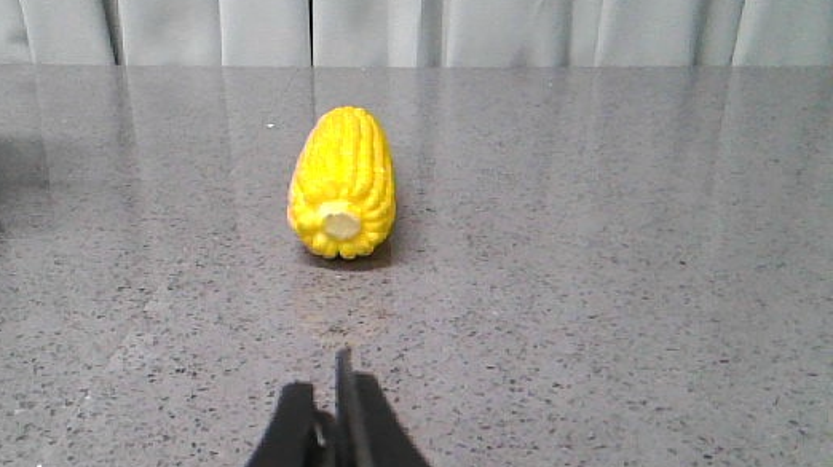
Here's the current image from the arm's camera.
### The corn sideways from the fingers: how far?
Right: 7 mm.

### How much farther forward along the tool axis is the corn than the fingertips?
244 mm.

